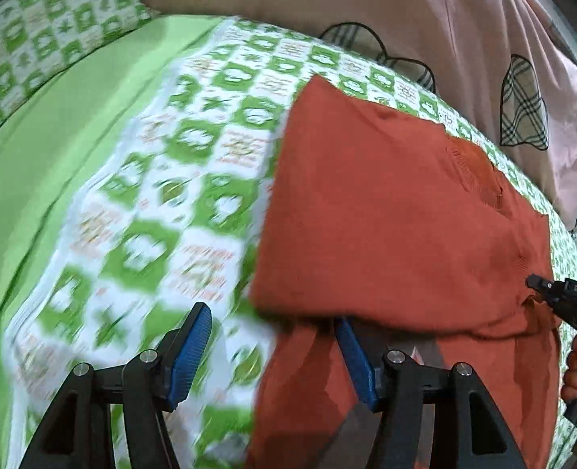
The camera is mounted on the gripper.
(1) How far off is the green-and-white patterned sheet at (196, 154) from whoever took this picture?
A. 0.29 m
B. 0.17 m
Solution: B
(2) Give the depth of the orange knitted sweater at (389, 223) relative to the camera.
A. 0.04 m
B. 0.08 m
C. 0.16 m
Solution: C
(3) Nearer to camera: the spot at pixel (325, 124), or the spot at pixel (356, 37)?
A. the spot at pixel (356, 37)
B. the spot at pixel (325, 124)
Solution: B
